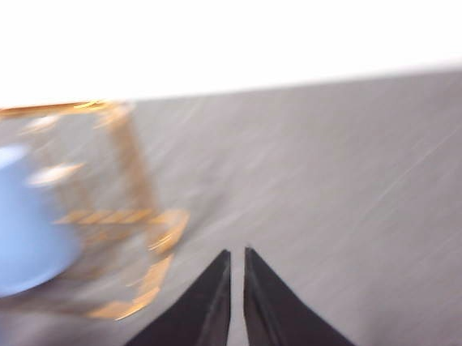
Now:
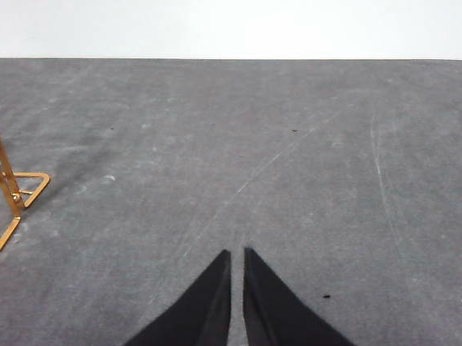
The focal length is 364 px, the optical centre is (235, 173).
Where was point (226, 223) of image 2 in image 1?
[348, 266]
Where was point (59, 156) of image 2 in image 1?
[187, 198]
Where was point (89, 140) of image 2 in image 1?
[209, 180]
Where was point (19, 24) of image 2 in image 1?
[137, 72]
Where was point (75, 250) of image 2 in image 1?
hidden
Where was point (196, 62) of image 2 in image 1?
[294, 86]
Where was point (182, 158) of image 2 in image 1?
[295, 195]
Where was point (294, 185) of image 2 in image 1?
[414, 222]
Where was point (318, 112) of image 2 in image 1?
[432, 132]
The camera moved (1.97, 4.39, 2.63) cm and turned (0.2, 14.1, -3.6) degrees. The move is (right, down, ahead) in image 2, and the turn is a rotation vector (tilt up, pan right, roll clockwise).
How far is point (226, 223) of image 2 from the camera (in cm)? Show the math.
Match in image 1: (348, 266)
Lens distortion: small
Without the rotation = (348, 266) rotated by (-0.2, -14.1, 3.6) degrees = (249, 267)
Parallax in y = 267 - 223 = 44 px
Pixels from centre = 267 - 173 = 94 px
Depth = (focal length * move down - pixels from centre * move ahead) / parallax = (364 * 4.39 - 94 * 2.63) / 44 = (1597.96 - 247.22) / 44 = 1350.74 / 44 = 30.7 cm
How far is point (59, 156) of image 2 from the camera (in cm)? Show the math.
Match in image 1: (187, 198)
Lens distortion: small
Without the rotation = (187, 198) rotated by (-0.2, -14.1, 3.6) degrees = (89, 195)
Parallax in y = 195 - 156 = 39 px
Pixels from centre = 195 - 173 = 22 px
Depth = (focal length * move down - pixels from centre * move ahead) / parallax = (364 * 4.39 - 22 * 2.63) / 39 = (1597.96 - 57.86) / 39 = 1540.1 / 39 = 39.5 cm
